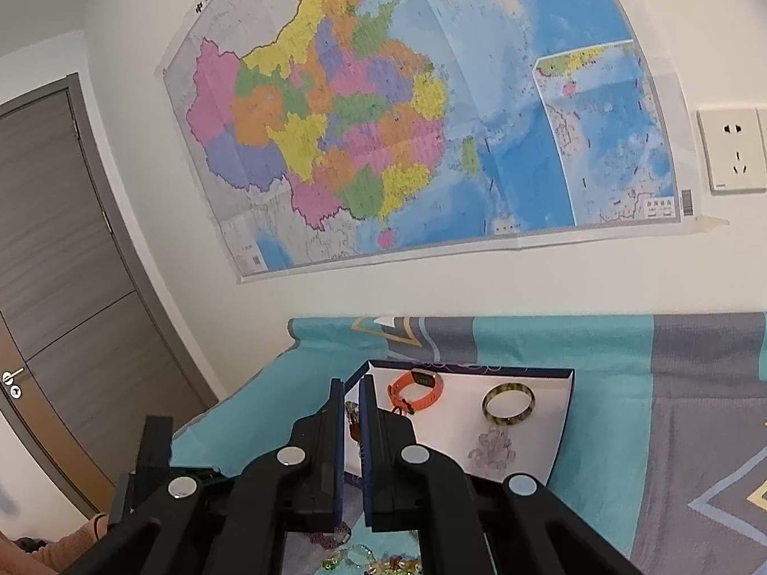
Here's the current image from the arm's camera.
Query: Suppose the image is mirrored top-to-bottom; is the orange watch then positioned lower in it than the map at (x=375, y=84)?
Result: no
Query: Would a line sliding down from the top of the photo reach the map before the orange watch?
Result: yes
